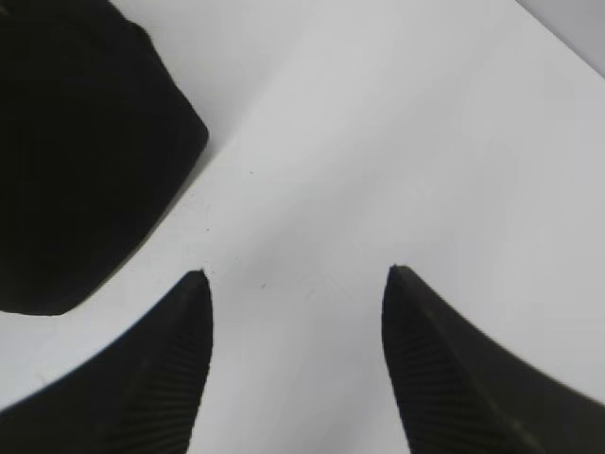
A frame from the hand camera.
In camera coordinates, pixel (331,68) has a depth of 35.5 centimeters.
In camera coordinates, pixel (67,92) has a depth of 16.5 centimeters.
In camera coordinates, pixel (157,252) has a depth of 31.5 centimeters.
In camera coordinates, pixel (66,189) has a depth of 19.6 centimeters.
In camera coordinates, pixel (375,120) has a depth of 35.3 centimeters.
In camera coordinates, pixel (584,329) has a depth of 35.2 centimeters.
